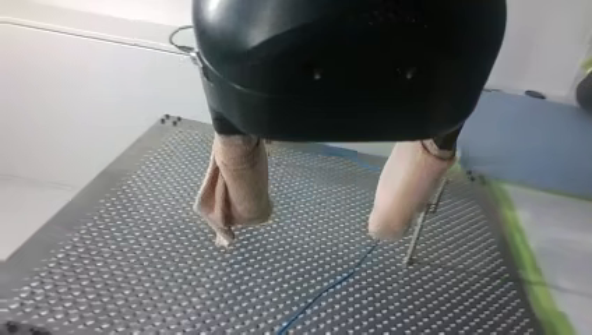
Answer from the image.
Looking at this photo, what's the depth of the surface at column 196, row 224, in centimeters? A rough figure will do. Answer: Depth: 74 centimeters.
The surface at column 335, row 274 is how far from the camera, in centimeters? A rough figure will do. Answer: The depth is 68 centimeters.
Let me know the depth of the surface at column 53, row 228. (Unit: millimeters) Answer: The surface at column 53, row 228 sits about 673 millimeters away.
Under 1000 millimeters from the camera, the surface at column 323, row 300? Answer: Yes.
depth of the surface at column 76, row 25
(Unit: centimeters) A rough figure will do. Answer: The surface at column 76, row 25 sits about 143 centimeters away.
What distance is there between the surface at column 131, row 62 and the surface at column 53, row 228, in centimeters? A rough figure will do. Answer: ~93 centimeters
